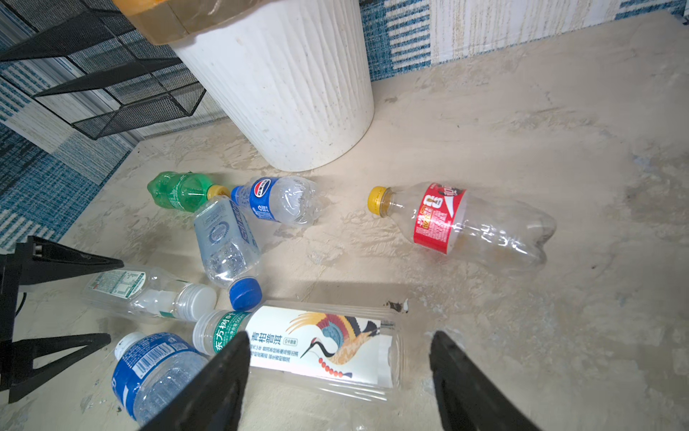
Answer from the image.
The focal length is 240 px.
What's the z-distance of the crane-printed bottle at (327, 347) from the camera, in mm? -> around 178 mm
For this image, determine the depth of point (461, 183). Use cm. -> around 28.9 cm
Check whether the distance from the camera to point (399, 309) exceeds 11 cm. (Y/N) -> Y
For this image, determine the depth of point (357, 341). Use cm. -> around 17.2 cm
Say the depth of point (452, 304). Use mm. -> around 225 mm
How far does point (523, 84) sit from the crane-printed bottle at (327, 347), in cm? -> around 40.8 cm
